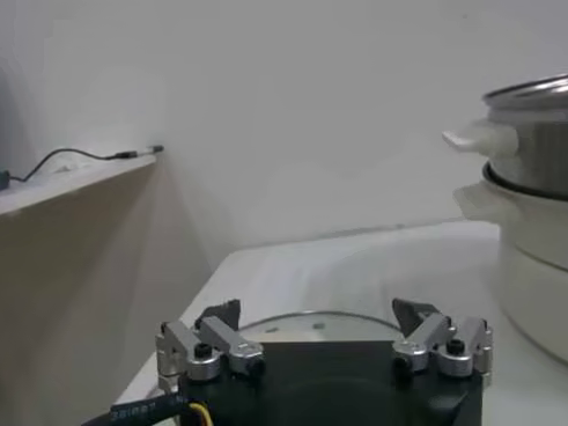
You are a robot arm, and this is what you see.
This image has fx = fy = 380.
point (260, 22) depth from viewpoint: 64 centimeters
sensor-to-point (201, 284) distance: 84 centimeters
depth reading for point (384, 176): 68 centimeters
point (154, 64) camera depth: 70 centimeters
point (491, 148) / point (398, 375) distance: 22 centimeters
point (398, 375) depth (from camera): 15 centimeters
camera-to-point (491, 148) distance: 29 centimeters
point (192, 250) observed depth: 82 centimeters
